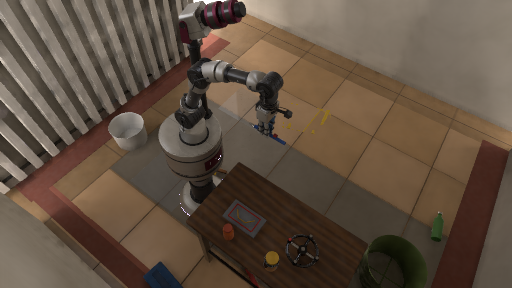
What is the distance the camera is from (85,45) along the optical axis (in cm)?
260.3

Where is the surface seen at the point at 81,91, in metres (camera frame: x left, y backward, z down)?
(1.499, -2.697, -0.451)

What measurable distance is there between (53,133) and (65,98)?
388 mm

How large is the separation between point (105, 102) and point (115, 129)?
275 millimetres

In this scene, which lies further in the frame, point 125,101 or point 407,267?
point 125,101

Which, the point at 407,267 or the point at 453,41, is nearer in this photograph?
the point at 407,267

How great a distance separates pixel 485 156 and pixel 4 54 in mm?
4085

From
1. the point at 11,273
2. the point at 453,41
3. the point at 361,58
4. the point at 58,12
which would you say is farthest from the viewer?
the point at 361,58

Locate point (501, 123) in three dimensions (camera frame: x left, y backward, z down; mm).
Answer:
(-2562, -3278, -214)

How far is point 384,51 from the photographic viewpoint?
11.532 ft

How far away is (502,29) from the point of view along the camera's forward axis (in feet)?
8.961

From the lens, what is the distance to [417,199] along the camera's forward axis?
9.123 ft

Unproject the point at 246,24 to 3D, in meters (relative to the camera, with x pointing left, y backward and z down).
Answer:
(0.127, -4.195, -1.596)

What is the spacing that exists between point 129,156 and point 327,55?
2.576m

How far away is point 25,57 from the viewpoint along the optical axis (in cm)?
226.2

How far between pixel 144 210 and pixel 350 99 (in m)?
2.379

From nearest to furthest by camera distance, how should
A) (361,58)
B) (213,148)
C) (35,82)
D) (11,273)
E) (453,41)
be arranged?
(11,273) → (213,148) → (35,82) → (453,41) → (361,58)

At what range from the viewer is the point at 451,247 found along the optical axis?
8.305 ft

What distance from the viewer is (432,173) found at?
2936mm

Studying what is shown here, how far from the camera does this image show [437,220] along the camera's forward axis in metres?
2.601

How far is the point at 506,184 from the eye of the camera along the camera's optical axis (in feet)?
9.114

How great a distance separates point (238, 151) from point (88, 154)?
1.392 metres

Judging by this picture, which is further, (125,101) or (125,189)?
(125,101)
